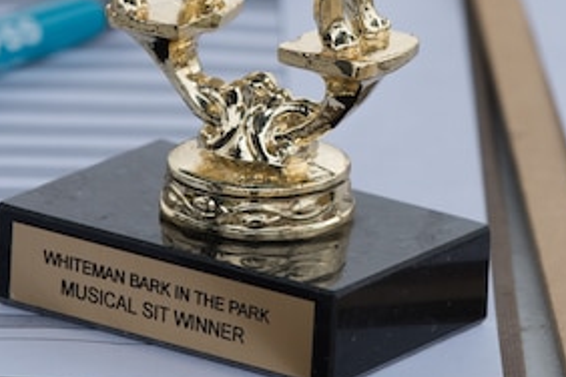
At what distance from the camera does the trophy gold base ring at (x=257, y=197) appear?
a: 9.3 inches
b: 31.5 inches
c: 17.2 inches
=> b: 31.5 inches
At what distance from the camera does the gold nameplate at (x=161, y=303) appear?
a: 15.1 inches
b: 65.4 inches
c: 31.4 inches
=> c: 31.4 inches
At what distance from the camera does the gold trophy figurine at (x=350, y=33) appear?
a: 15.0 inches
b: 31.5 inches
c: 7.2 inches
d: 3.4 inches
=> b: 31.5 inches
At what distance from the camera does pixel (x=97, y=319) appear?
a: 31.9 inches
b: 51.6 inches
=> a: 31.9 inches
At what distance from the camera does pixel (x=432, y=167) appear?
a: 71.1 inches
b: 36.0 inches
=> b: 36.0 inches
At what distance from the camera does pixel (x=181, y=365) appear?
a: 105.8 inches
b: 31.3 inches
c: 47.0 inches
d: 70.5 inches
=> b: 31.3 inches
